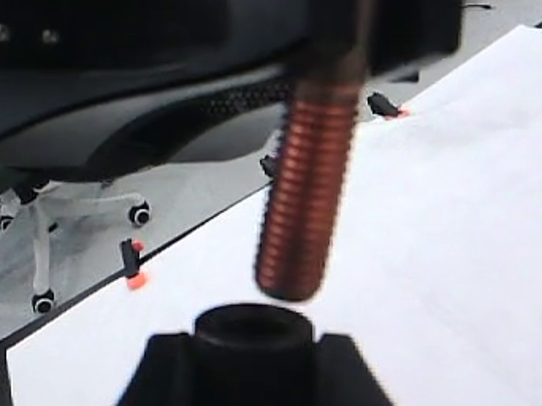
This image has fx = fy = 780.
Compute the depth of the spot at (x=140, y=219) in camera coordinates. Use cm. 238.8
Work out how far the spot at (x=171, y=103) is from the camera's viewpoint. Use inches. 4.3
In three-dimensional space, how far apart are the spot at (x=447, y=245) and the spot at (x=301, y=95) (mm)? 500
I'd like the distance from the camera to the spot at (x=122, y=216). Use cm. 244.3
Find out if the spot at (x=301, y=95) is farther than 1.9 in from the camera Yes.
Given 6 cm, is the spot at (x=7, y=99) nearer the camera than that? No.
